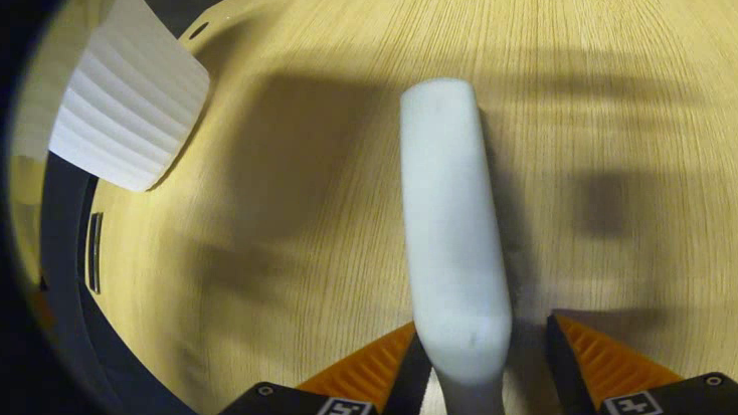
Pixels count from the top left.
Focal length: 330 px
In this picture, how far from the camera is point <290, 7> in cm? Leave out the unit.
30.1

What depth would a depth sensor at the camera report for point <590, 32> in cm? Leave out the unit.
15.0

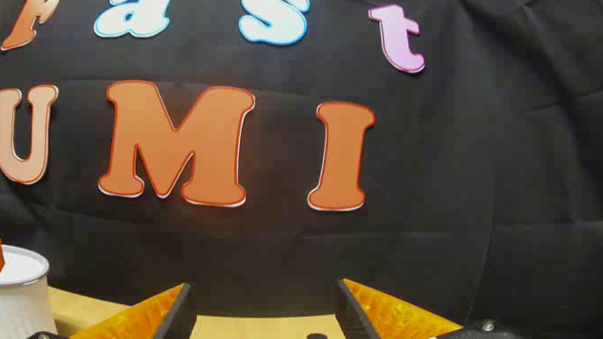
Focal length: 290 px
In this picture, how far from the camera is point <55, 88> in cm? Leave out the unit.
52.7

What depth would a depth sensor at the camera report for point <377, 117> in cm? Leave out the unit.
73.4

